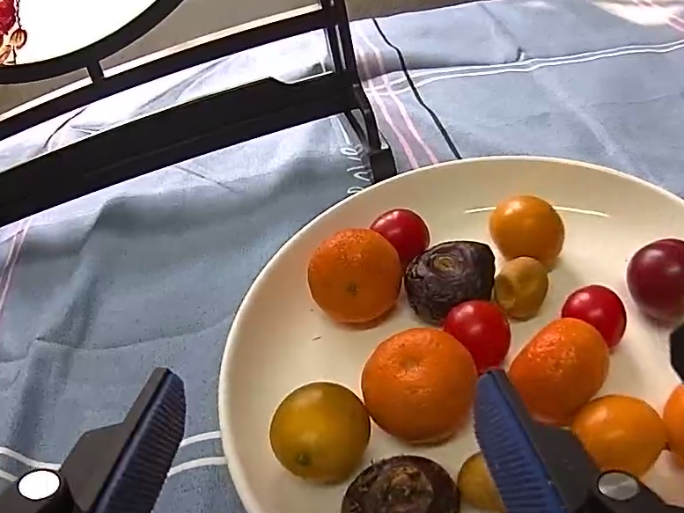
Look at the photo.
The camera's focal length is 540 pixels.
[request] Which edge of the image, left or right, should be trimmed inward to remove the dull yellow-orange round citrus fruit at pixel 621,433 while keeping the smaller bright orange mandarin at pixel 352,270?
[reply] right
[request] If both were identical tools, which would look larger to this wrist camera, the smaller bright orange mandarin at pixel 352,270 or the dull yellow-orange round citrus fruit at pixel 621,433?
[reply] the dull yellow-orange round citrus fruit
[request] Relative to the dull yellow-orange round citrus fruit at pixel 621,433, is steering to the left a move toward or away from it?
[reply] away from
